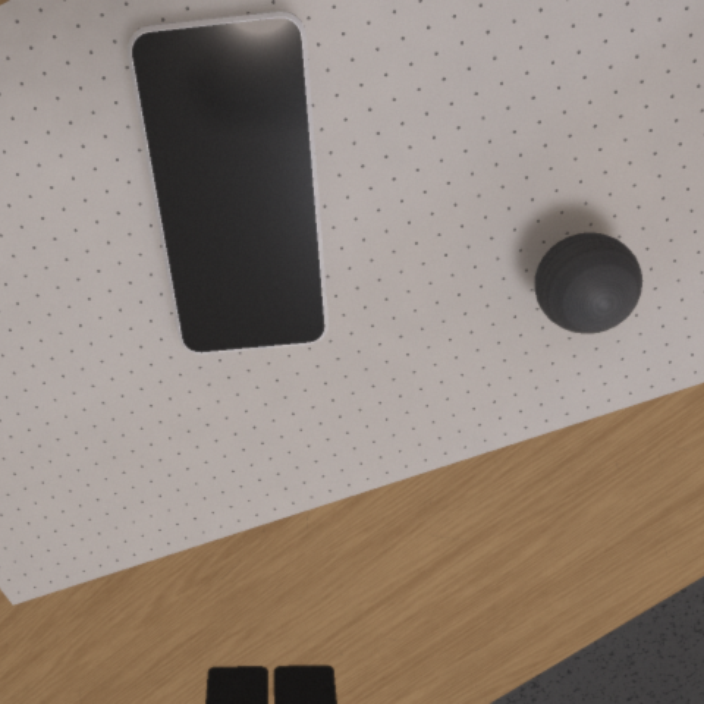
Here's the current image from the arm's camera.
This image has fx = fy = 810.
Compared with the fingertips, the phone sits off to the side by 0.5 in left.
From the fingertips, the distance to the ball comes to 9.4 in.
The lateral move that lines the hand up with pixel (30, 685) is 5.8 in left.
